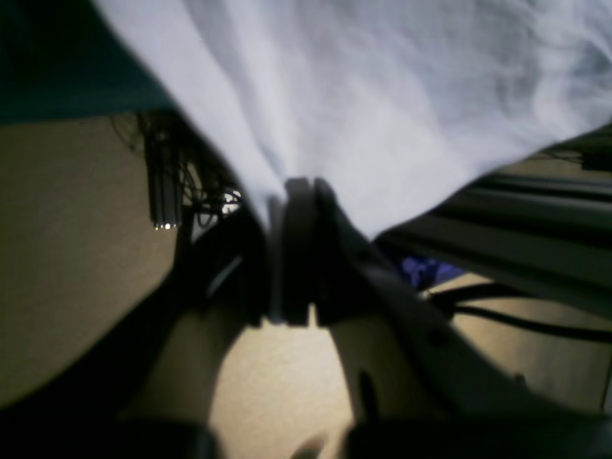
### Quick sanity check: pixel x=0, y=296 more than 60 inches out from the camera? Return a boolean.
False

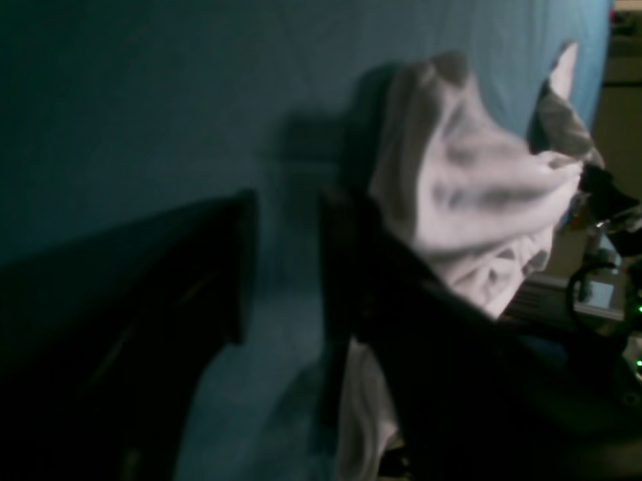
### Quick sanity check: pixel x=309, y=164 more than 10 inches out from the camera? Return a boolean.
False

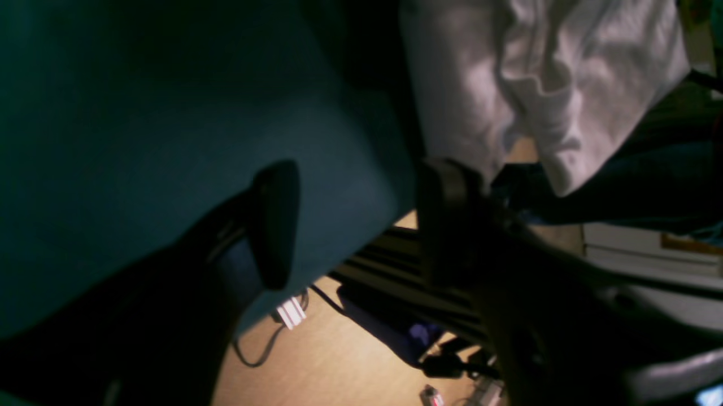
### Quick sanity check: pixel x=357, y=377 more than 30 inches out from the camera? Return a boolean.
True

